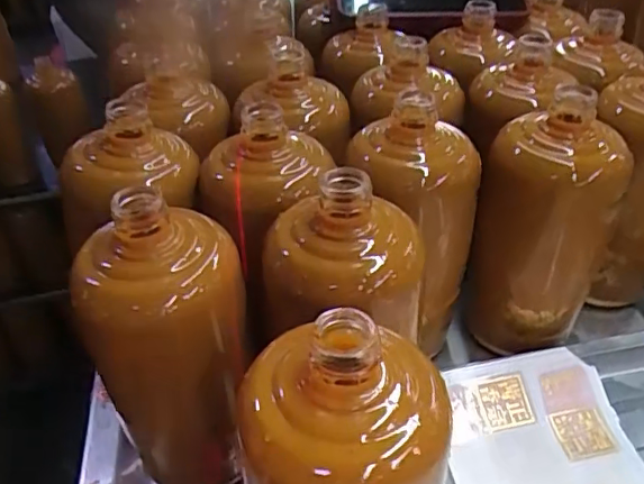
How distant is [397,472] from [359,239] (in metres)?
0.111

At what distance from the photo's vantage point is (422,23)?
0.552 m

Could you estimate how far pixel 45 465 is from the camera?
1188mm

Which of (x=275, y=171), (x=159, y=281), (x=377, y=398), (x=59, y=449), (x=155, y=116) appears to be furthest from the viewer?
(x=59, y=449)

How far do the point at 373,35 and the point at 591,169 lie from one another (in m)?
0.228

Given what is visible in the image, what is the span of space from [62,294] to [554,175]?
3.237ft

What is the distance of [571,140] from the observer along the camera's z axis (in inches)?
15.02

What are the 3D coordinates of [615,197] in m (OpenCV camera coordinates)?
(0.184, -0.028, 0.398)

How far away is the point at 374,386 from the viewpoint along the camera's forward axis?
224 millimetres

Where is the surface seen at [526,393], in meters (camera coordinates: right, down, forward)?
(0.134, 0.100, 0.415)

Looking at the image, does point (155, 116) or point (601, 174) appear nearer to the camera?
point (601, 174)

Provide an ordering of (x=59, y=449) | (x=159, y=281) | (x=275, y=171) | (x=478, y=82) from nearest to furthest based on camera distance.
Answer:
(x=159, y=281) → (x=275, y=171) → (x=478, y=82) → (x=59, y=449)

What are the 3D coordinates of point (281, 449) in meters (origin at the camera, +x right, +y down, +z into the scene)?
(-0.014, 0.073, 0.219)

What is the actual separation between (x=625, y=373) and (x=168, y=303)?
313mm

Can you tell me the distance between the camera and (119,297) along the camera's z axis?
0.941 ft

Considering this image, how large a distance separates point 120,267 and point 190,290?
0.034 metres

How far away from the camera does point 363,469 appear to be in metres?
0.217

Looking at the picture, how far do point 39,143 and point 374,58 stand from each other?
679mm

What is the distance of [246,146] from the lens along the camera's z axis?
359mm

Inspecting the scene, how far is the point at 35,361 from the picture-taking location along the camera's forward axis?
1.197 metres

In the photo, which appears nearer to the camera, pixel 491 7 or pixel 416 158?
pixel 416 158

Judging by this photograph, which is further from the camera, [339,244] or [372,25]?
[372,25]

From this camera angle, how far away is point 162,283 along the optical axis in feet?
0.937
